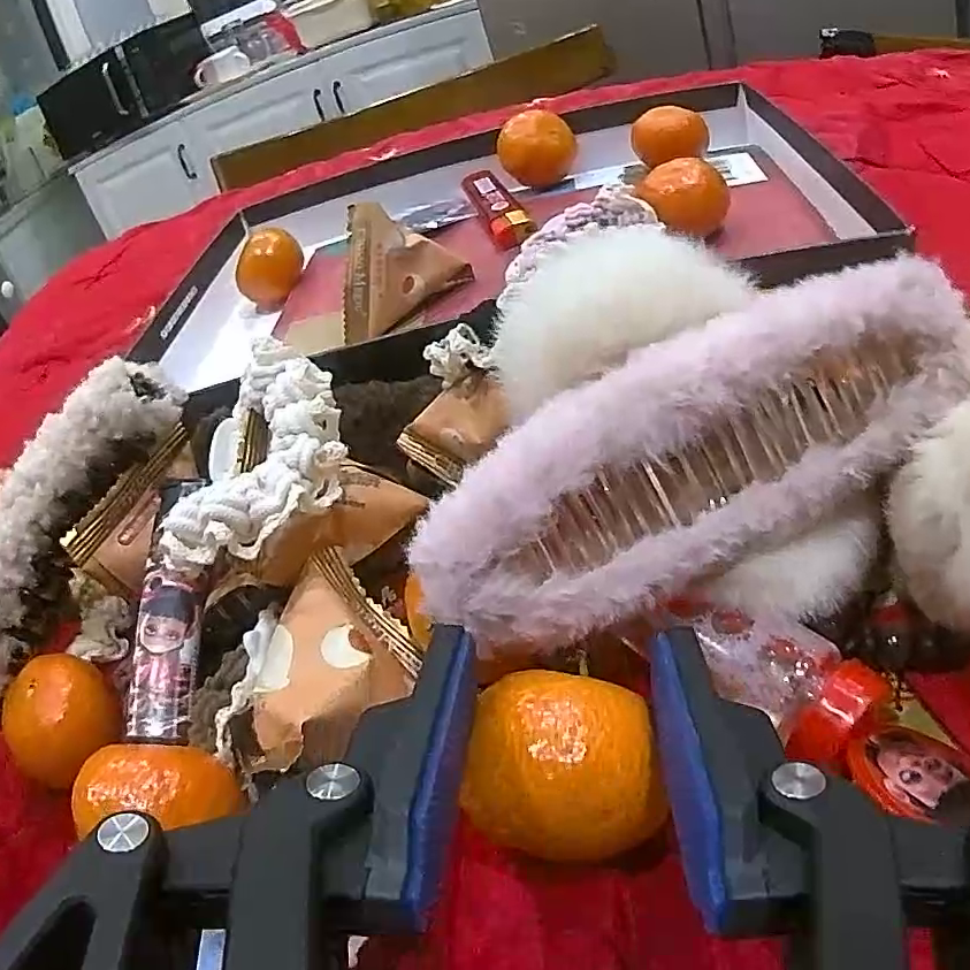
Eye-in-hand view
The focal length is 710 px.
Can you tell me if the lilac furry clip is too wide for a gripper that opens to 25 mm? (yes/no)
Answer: Yes.
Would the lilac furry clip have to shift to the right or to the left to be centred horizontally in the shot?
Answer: Left.
